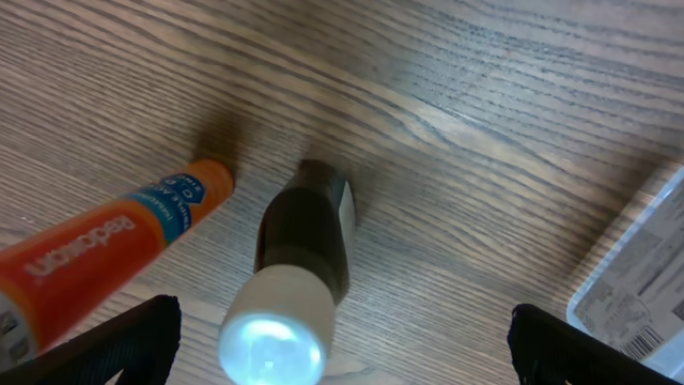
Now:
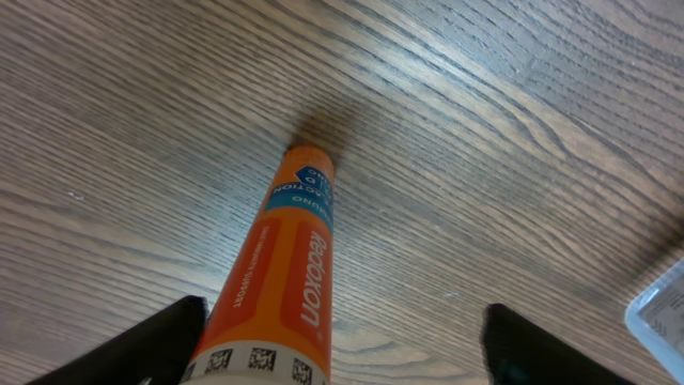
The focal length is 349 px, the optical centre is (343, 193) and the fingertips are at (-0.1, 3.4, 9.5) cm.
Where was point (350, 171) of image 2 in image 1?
[248, 180]
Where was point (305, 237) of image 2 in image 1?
[104, 218]
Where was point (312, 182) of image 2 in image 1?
[170, 183]
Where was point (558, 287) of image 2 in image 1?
[482, 285]
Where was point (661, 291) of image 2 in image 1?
[593, 285]
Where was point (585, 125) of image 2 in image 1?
[460, 115]
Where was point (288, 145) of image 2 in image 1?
[190, 161]
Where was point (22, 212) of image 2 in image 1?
out of view
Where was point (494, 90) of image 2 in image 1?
[362, 91]
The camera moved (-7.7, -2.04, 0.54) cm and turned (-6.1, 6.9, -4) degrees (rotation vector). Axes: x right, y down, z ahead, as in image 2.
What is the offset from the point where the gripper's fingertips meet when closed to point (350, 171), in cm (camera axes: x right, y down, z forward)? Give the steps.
In image 1: (248, 180)
Lens distortion: small
Without the rotation = (248, 180) rotated by (6.1, -6.9, 4) degrees = (202, 133)
Shift in x = 202 - 350 = -148 px
Pixels from centre = 202 - 343 = -141 px
Depth = (focal length * move right - pixels from centre * move ahead) / shift = (349 * (-7.7) - (-141) * 0.54) / (-148) = (-2687.3 - (-76.14)) / (-148) = -2611.16 / (-148) = 17.6 cm
Right of the camera = (x - centre x) * depth / focal length = (350 - 343) * 17.6 / 349 = 0.4 cm
Down from the camera = (y - centre y) * depth / focal length = (171 - 193) * 17.6 / 349 = -1.1 cm
From the fingertips = (right, down, depth) - fingertips = (0.4, -1.1, 17.6) - (-0.1, 3.4, 9.5) = (0.5, -4.5, 8.1) cm
Between the fingers? no
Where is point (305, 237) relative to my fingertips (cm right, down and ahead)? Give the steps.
In image 1: (104, 218)
Lens distortion: small
Without the rotation = (104, 218) rotated by (6.1, -6.9, 4) degrees = (36, 161)
Shift in x = 36 - 305 = -269 px
Pixels from centre = 36 - 343 = -307 px
Depth = (focal length * move right - pixels from centre * move ahead) / shift = (349 * (-7.7) - (-307) * 0.54) / (-269) = (-2687.3 - (-165.78)) / (-269) = -2521.52 / (-269) = 9.4 cm
Right of the camera = (x - centre x) * depth / focal length = (305 - 343) * 9.4 / 349 = -1.0 cm
Down from the camera = (y - centre y) * depth / focal length = (237 - 193) * 9.4 / 349 = 1.2 cm
From the fingertips = (right, down, depth) - fingertips = (-1.0, 1.2, 9.4) - (-0.1, 3.4, 9.5) = (-0.9, -2.2, -0.1) cm
Between the fingers? no
